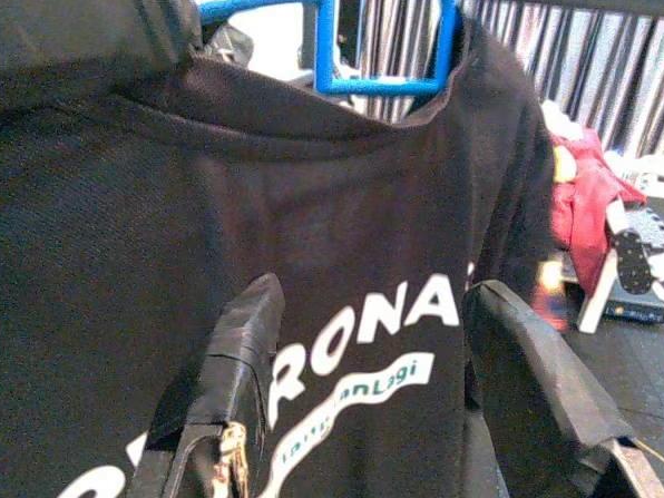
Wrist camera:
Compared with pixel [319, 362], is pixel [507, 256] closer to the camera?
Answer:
no
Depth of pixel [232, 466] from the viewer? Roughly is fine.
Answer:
65 mm
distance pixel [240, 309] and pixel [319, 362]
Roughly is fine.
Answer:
194 mm
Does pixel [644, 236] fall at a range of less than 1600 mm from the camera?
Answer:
yes
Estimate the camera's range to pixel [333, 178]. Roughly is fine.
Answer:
207 mm
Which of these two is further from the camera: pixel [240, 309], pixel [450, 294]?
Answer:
pixel [450, 294]
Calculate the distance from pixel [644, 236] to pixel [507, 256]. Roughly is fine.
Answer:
883 mm
